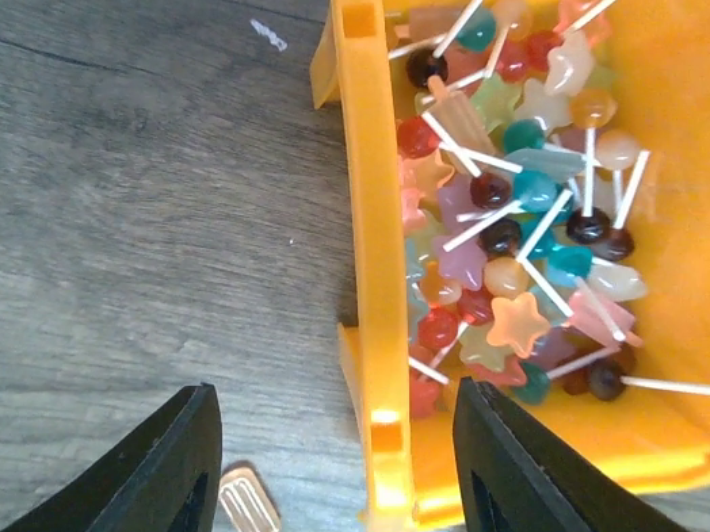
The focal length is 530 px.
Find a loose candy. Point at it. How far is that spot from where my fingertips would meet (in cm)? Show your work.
Where the fingertips would meet: pixel (339, 414), depth ≈ 9.5 cm
Loose candy: pixel (247, 501), depth ≈ 18.9 cm
Ahead = object depth − fingertip depth = 18.9 − 9.5 = 9.4 cm
Right of the fingertips ≈ -3.3 cm
Down from the fingertips ≈ 6.6 cm
Total distance = √(ahead² + right² + down²) = √(9.4² + (-3.3)² + 6.6²) = 12.0 cm
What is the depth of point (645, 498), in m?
0.207
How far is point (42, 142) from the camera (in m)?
0.178
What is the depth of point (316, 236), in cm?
18.9
